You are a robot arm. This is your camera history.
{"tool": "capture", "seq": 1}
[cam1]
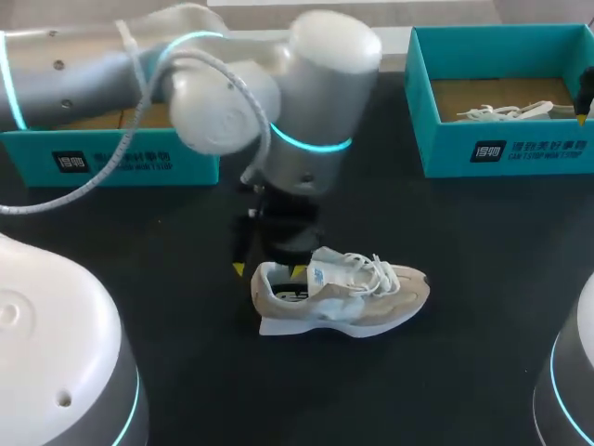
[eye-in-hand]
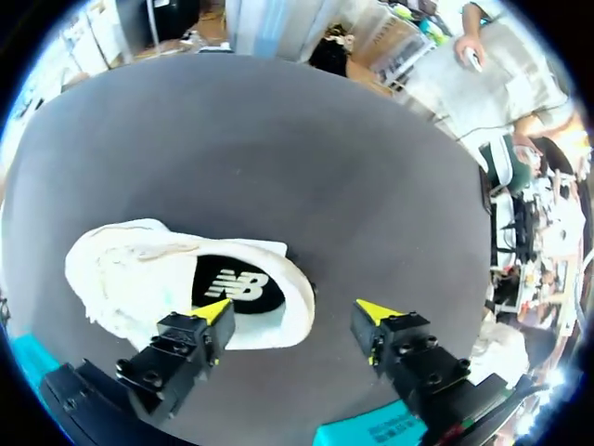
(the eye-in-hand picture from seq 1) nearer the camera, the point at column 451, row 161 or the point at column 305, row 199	the point at column 305, row 199
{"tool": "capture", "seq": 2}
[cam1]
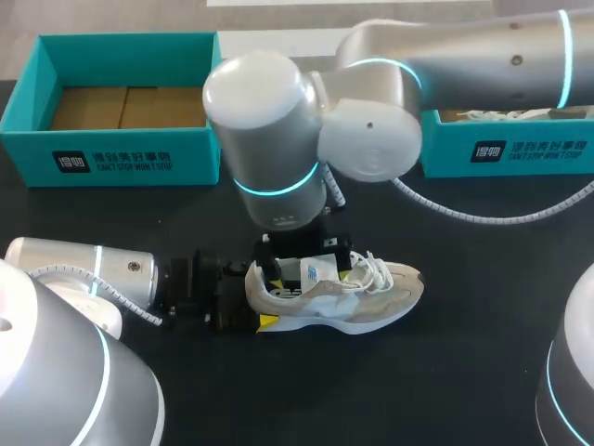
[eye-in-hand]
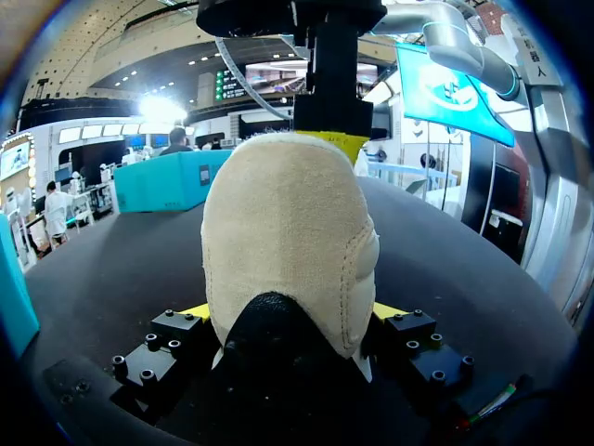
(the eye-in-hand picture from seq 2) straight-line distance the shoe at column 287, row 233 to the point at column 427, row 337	0.070 m
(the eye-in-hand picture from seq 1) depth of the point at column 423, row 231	0.293 m
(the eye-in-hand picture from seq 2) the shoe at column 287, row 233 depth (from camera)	0.059 m
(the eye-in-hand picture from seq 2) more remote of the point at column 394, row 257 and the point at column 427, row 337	the point at column 394, row 257
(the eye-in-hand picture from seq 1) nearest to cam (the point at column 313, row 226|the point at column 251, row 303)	the point at column 251, row 303
